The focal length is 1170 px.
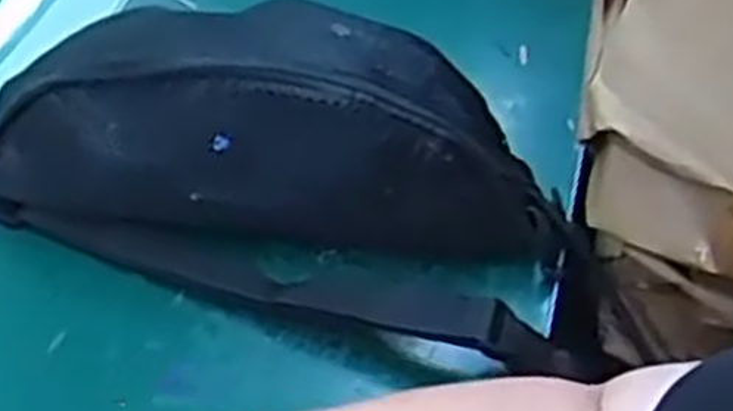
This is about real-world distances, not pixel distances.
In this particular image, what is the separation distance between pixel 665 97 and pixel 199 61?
0.219m

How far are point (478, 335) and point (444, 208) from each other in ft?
0.255

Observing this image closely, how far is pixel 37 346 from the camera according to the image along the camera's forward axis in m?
0.544

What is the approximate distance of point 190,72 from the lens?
0.539m

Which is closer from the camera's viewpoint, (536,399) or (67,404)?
(536,399)

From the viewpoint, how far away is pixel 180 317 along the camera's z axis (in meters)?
0.555

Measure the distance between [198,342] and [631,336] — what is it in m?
0.221

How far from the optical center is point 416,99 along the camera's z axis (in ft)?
1.800

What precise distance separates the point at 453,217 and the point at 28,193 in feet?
0.686

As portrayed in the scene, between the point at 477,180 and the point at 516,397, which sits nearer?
the point at 516,397

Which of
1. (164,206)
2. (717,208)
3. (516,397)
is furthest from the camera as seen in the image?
(164,206)

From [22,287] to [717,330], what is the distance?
0.335m

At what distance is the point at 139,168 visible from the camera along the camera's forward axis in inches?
22.41

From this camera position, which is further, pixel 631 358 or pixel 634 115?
pixel 631 358

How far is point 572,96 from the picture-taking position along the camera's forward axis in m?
0.677

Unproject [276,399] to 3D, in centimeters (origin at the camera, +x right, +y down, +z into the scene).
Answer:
(-4.0, 8.7, 52.8)

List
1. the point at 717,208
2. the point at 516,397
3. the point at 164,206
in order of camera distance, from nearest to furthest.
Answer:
the point at 516,397, the point at 717,208, the point at 164,206

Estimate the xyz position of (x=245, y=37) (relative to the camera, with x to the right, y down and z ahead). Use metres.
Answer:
(-0.058, -0.081, 0.562)

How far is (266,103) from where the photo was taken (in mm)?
541

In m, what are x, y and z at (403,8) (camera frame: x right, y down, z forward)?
(0.024, -0.129, 0.762)

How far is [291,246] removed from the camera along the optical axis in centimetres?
58.0

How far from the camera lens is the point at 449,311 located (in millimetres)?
525

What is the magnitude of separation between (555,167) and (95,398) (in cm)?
27.3
